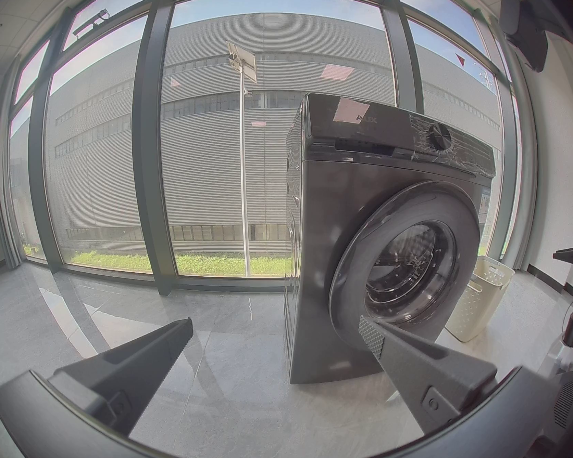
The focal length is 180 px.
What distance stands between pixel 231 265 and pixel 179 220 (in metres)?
0.419

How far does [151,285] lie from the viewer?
97.0 centimetres

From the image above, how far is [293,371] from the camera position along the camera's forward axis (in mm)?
465

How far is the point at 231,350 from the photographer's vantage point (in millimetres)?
630

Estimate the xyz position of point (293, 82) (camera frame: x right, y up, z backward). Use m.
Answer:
(0.051, 0.763, -0.768)

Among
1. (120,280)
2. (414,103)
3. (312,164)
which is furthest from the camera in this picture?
(120,280)

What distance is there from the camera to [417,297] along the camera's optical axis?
465mm

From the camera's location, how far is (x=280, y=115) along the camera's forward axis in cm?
82.2

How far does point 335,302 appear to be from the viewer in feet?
1.129

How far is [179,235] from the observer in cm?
97.3

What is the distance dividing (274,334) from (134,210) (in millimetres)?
1087

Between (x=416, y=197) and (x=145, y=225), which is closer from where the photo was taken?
(x=416, y=197)

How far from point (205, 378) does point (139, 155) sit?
41.01 inches

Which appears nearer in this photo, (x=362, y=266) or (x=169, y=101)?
(x=362, y=266)

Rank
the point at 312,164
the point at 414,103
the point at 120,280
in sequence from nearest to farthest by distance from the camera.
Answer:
the point at 312,164 → the point at 414,103 → the point at 120,280

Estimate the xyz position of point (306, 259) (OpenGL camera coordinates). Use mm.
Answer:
(40, -60, -348)

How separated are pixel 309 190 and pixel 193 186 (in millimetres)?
830

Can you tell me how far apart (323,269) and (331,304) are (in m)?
0.075

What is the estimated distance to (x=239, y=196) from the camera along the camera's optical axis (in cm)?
93.5

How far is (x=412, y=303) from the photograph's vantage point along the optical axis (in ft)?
1.518

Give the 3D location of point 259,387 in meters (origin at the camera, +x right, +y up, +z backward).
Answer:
(-0.085, -0.556, -0.487)

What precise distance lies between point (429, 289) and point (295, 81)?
1.073 meters
